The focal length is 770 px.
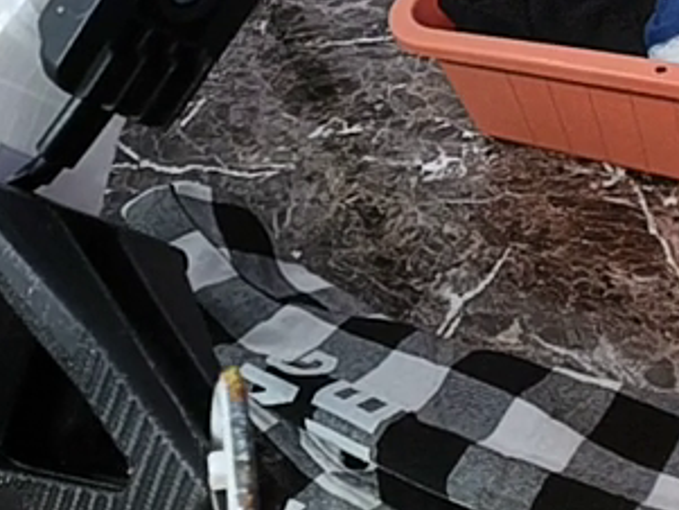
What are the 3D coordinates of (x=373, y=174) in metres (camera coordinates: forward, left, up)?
(0.534, -0.023, 0.055)

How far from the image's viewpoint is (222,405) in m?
0.101

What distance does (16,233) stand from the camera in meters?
0.133

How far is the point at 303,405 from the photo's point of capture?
0.346m

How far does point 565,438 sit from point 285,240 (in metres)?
0.258

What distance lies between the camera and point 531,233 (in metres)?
0.448

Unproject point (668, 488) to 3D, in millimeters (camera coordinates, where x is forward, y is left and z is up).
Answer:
(290, -135, -97)

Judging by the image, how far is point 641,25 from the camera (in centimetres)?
47.9

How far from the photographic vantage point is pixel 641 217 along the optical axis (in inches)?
16.72

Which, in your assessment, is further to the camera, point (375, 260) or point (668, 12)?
point (375, 260)

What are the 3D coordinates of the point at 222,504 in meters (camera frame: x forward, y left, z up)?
(0.093, 0.014, -0.031)

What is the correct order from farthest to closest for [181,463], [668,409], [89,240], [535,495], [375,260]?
[375,260], [668,409], [535,495], [89,240], [181,463]

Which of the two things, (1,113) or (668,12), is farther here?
(668,12)

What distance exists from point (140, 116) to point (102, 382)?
0.067 m

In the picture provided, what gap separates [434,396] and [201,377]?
23.1 centimetres

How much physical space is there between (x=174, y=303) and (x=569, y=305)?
300 mm

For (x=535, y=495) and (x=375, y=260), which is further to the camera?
(x=375, y=260)

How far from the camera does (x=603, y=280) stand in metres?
0.407

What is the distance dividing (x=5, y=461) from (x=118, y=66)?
84 mm

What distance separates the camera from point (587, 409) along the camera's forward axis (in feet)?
1.118

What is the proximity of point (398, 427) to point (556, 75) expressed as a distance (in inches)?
7.54

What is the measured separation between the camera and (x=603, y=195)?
1.467 feet

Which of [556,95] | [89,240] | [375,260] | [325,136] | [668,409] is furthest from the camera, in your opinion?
[325,136]
